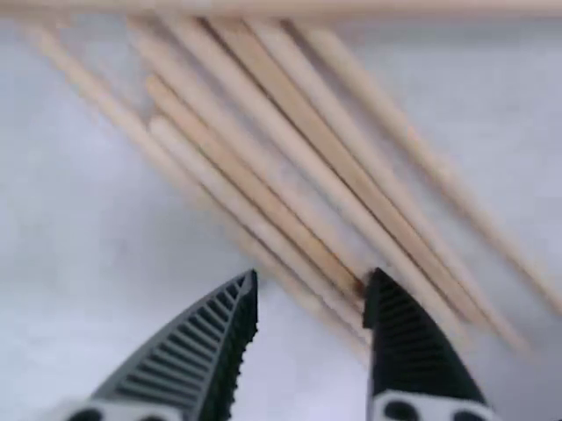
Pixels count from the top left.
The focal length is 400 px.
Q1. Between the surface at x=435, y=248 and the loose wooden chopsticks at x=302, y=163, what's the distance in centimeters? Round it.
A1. 5 centimetres

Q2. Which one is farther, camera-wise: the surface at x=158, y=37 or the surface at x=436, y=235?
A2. the surface at x=436, y=235

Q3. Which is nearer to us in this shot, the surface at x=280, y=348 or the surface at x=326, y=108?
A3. the surface at x=326, y=108

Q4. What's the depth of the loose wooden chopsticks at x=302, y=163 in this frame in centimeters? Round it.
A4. 10 centimetres

